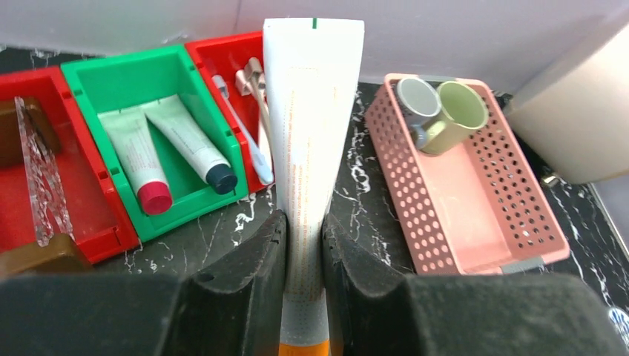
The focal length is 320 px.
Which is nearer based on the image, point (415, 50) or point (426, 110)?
point (426, 110)

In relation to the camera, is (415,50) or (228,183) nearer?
(228,183)

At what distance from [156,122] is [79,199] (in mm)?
115

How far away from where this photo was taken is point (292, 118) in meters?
0.13

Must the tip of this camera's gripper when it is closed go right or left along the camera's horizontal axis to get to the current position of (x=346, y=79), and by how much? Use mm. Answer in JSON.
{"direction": "right", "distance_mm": 18}

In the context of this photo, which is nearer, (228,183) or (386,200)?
(228,183)

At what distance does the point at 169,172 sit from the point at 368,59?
35.8cm

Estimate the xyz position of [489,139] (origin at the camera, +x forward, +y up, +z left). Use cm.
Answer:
(52.5, 6.8, -29.8)

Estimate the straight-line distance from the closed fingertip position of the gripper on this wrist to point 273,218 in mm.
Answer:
23

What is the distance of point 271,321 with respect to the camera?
3.10 inches

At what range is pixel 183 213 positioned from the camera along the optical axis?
326 millimetres

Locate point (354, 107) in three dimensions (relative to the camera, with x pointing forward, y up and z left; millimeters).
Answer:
(521, 119, -74)

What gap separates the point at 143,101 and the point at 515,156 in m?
0.53

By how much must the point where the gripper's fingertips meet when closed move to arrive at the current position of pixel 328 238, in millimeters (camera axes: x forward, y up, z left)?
(-42, -1, -9)

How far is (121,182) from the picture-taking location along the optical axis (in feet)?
0.92

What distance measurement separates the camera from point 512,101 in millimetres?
603

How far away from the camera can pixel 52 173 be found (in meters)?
0.30

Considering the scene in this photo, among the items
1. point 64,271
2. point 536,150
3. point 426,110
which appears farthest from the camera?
point 536,150

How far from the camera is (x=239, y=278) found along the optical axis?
7.4 cm

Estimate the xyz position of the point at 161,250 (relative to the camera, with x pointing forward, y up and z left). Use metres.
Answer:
(0.340, -0.074, 0.157)

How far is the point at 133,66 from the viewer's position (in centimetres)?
33.6

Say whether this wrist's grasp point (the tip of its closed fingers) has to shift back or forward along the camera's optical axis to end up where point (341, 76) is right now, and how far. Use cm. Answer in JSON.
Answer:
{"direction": "back", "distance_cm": 2.1}

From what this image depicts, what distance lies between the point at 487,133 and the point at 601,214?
1.113 ft

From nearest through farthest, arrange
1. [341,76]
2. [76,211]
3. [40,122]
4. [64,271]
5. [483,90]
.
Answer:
[341,76], [64,271], [40,122], [76,211], [483,90]

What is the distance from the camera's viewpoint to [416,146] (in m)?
0.45

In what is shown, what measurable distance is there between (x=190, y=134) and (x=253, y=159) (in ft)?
0.24

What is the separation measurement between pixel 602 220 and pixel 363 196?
0.53m
